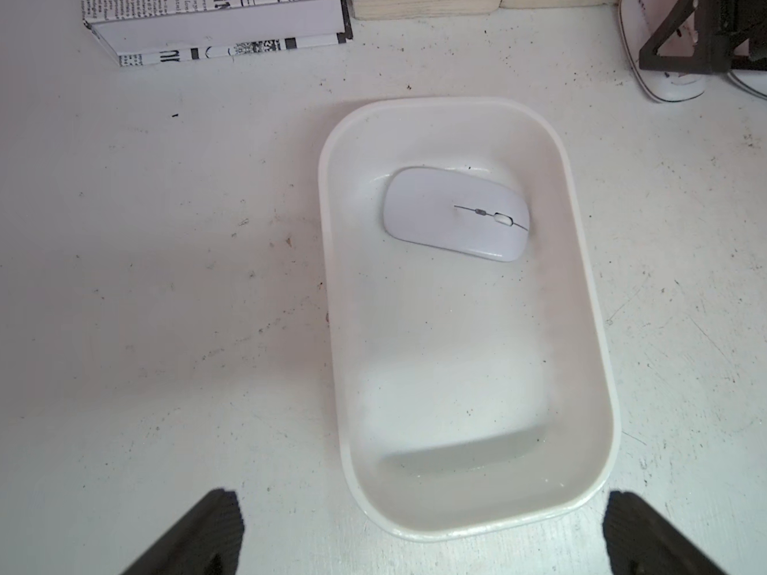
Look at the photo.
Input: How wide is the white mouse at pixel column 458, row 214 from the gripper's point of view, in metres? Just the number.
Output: 0.06
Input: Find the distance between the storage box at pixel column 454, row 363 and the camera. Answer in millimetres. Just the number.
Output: 284
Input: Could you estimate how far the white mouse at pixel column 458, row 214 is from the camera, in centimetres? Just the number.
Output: 28
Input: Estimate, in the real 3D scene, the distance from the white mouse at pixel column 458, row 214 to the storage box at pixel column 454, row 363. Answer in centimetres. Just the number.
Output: 10
